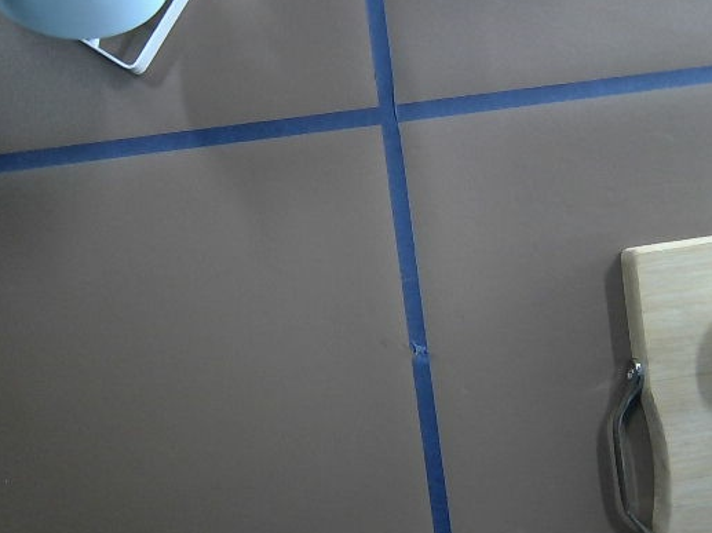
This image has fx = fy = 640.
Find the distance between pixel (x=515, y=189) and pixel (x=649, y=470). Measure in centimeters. 18.1 cm
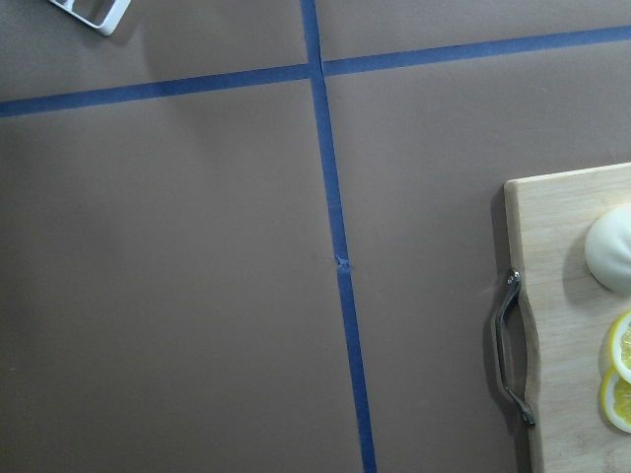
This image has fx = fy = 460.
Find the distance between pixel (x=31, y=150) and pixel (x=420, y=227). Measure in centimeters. 26.9 cm
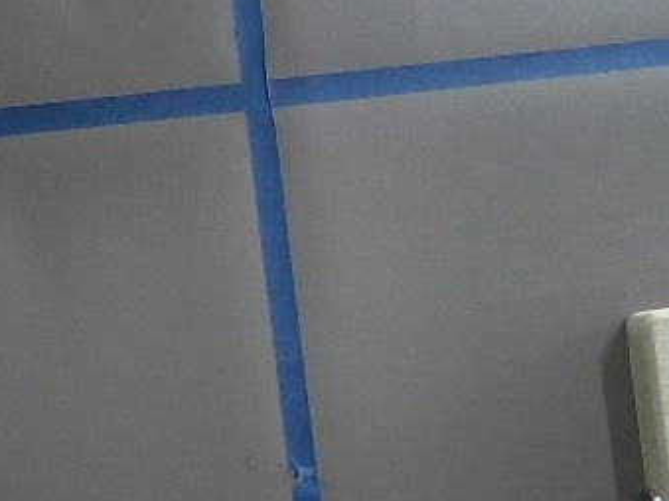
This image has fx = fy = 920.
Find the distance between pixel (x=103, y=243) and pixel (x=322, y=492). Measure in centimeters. 11.5 cm
